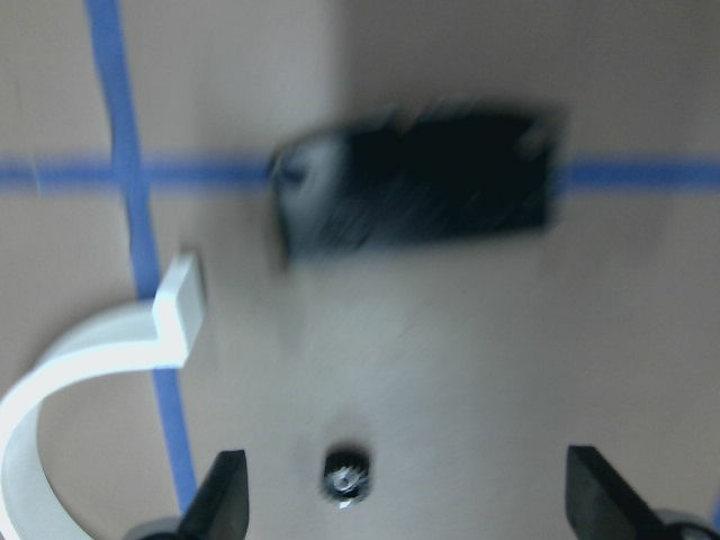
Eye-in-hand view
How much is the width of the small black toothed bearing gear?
0.9 inches
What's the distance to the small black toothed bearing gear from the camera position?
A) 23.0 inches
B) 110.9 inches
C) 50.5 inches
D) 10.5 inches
D
